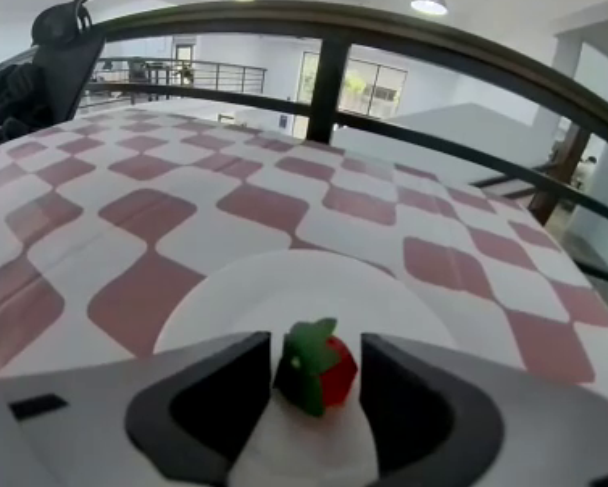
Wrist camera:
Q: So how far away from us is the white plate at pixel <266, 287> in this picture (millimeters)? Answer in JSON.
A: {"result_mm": 149}
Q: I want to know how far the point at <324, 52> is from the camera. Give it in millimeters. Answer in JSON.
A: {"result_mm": 411}
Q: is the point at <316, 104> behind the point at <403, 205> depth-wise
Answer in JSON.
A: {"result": true}
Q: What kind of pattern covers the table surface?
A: The table surface has a checkered pattern with wavy-edged shapes.
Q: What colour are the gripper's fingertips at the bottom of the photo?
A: The gripper's fingertips are black.
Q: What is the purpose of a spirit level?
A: A spirit level is used to check whether a surface is perfectly horizontal or vertical.
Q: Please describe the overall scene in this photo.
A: A gripper is positioned over a table, with a small red and green object between its fingers and a round plate just beyond it. Behind the table, a dark railing overlooks a bright interior with pale walls and windows.
